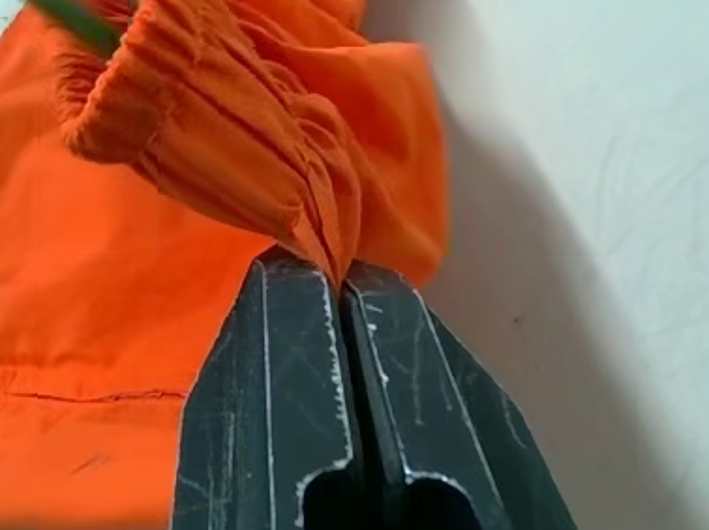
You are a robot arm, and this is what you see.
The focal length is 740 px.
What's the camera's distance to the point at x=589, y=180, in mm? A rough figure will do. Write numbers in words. One hundred seventy-eight millimetres.
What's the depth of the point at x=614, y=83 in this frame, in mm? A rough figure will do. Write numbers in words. One hundred ninety-two millimetres.
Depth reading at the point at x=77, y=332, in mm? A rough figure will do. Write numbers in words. One hundred ninety-nine millimetres.
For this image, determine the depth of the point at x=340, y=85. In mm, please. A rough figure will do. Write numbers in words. One hundred seventeen millimetres.
